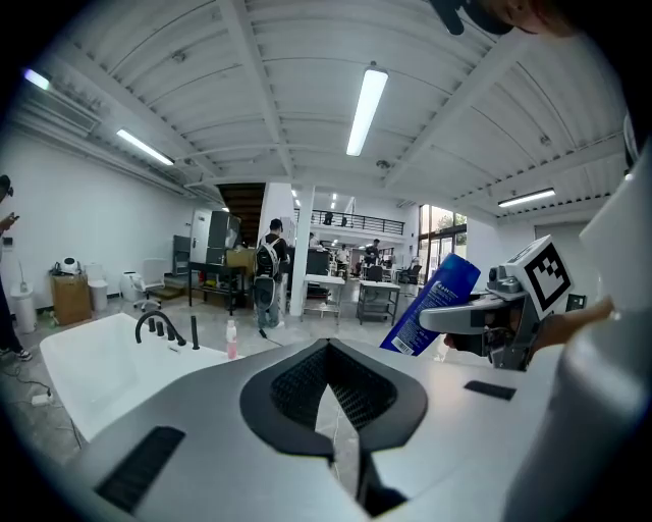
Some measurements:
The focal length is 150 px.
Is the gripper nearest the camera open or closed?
It's open.
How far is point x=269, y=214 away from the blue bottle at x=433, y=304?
3.60 metres
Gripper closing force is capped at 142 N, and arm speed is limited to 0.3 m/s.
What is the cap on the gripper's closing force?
142 N.
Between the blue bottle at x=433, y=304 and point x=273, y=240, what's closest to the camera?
the blue bottle at x=433, y=304
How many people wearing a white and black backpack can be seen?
One.
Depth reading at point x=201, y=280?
3.26 metres
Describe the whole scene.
This is a wide fisheye view of a large, white-walled indoor workspace with a beamed ceiling and long strip lights. A white basin with a dark curved faucet is on the left, and a blue object is near a second gripper with a black and white square marker on the right. People, desks and chairs are in the background, with a railed upper level behind them.
